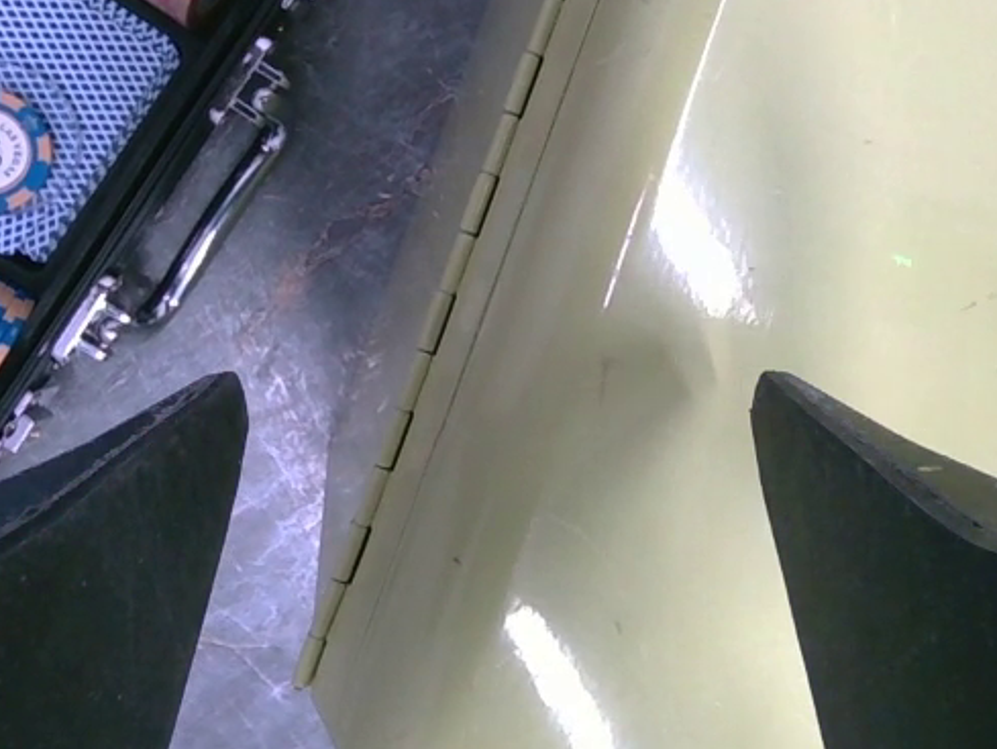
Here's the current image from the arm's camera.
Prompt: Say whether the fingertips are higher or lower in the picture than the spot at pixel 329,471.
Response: higher

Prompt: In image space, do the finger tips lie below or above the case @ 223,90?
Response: below

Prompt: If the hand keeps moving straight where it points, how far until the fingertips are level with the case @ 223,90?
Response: 0.156 metres

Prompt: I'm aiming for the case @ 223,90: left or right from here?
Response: left

